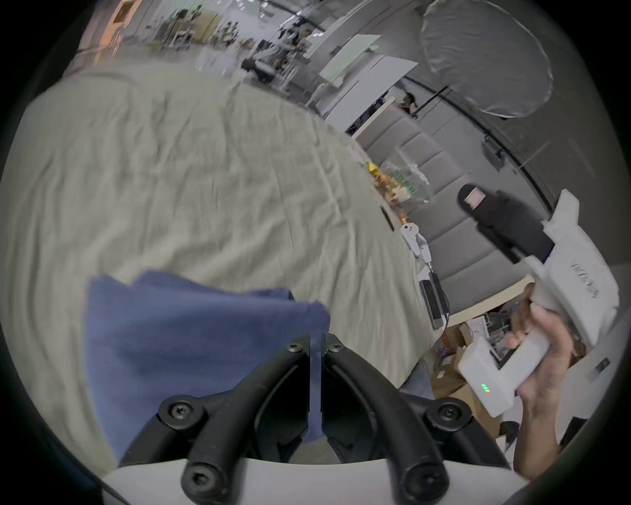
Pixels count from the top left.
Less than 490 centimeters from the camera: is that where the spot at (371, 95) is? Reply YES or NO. YES.
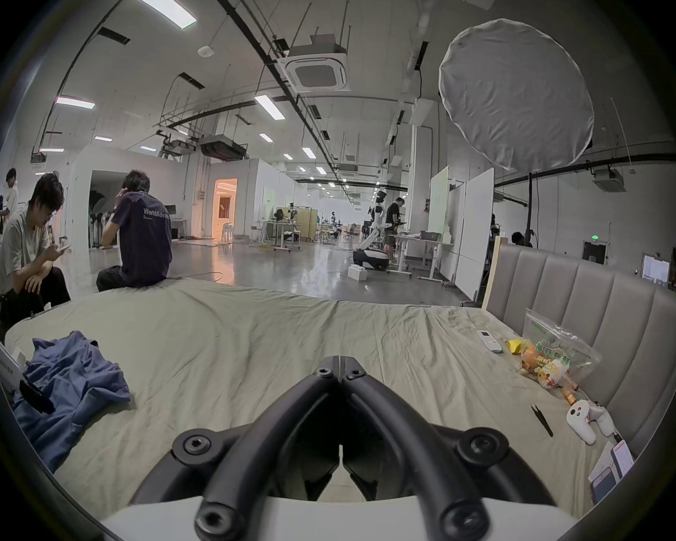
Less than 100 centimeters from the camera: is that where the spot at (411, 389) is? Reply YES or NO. YES.
